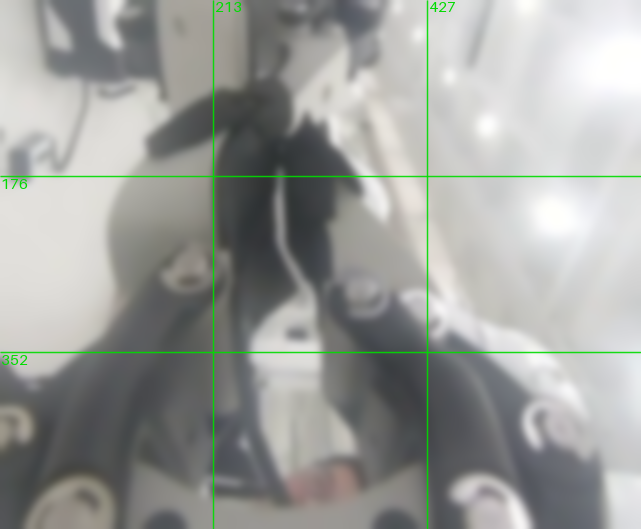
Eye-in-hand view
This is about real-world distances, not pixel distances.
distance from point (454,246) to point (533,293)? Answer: About 0.90 meters
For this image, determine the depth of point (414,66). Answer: About 7.02 meters
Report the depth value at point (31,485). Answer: About 0.07 meters
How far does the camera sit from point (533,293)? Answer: About 5.72 meters
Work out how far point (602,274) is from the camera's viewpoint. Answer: About 5.08 meters
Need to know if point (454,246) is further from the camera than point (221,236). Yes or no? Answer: Yes
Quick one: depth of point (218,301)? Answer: About 0.10 meters
